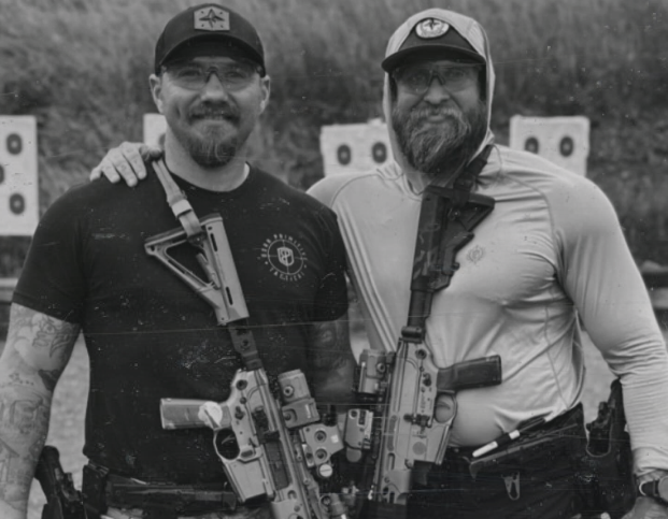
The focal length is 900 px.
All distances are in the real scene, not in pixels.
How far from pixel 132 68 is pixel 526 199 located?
1.94 m

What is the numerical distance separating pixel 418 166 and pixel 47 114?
69.7 inches

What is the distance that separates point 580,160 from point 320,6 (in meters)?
1.33

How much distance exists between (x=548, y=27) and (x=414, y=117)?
1121 mm

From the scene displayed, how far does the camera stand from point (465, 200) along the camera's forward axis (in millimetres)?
3010

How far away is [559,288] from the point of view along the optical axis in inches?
119

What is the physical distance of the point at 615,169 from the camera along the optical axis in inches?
155

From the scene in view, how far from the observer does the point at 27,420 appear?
106 inches

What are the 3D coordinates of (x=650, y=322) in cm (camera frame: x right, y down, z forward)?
(105, 21, 297)

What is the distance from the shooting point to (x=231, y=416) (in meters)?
2.66

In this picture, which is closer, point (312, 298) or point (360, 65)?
point (312, 298)

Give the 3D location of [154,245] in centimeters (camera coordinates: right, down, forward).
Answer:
(-53, -4, 266)

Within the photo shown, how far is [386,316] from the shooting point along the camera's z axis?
9.98 ft

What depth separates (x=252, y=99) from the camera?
2.78m

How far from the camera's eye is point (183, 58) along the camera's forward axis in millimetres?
2756

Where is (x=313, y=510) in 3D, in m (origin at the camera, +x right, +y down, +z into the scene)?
(-0.06, 0.78, 2.77)

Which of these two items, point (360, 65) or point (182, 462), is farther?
point (360, 65)

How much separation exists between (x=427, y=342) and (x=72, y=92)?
204 centimetres

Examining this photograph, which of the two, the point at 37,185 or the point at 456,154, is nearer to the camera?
the point at 456,154

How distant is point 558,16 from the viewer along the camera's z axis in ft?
12.5

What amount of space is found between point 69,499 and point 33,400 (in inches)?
12.9
